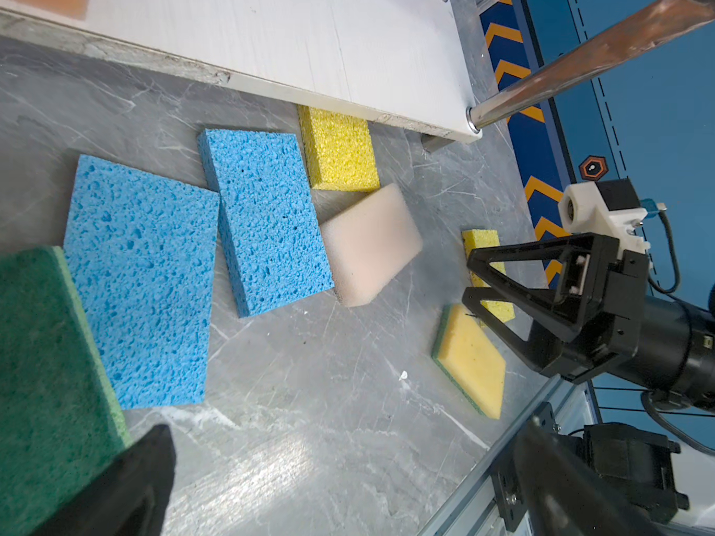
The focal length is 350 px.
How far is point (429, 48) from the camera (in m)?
0.374
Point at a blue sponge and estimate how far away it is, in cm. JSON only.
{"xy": [142, 219], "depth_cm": 19.7}
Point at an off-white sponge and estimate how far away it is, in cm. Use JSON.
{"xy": [372, 237], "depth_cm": 30.8}
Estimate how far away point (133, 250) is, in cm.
19.1
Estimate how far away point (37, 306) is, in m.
0.146
